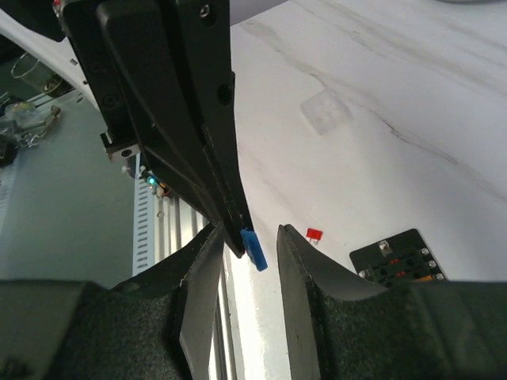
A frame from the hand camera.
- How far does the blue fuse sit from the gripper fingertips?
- Around 8 millimeters.
